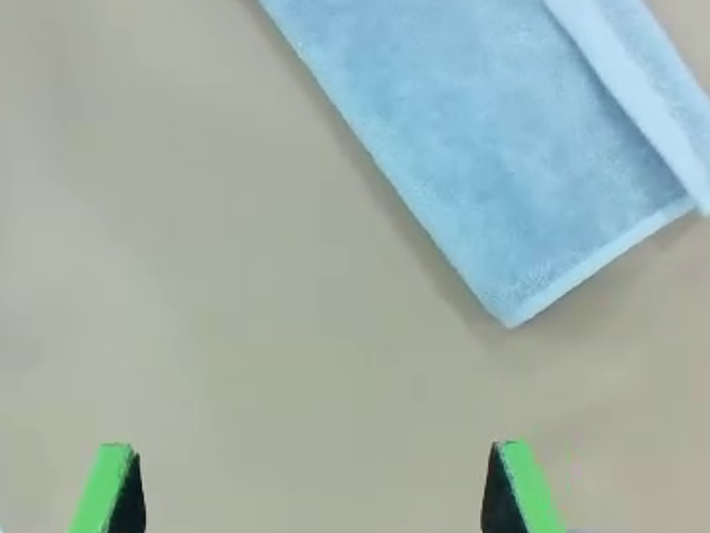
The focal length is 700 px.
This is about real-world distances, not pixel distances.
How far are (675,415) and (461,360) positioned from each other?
0.12m

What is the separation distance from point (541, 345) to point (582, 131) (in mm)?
104

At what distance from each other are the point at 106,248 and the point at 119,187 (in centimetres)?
3.3

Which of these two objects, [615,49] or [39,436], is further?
[39,436]

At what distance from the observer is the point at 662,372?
32.5 cm

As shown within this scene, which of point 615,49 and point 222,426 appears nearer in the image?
point 615,49

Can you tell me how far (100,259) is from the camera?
35.3 centimetres

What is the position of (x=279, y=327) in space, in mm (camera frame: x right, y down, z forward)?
(-37, 30, 345)

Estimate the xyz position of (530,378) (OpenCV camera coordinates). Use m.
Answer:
(0.085, 0.053, 0.333)

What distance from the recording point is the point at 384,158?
1.077 ft

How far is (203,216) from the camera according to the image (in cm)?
34.5

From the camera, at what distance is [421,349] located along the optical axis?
0.34 metres

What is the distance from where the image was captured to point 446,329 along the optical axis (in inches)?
13.22

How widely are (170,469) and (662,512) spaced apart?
0.861 ft

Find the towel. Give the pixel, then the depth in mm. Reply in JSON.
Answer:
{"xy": [440, 43], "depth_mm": 326}

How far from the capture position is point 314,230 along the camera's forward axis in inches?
13.37

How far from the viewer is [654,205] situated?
0.32 metres
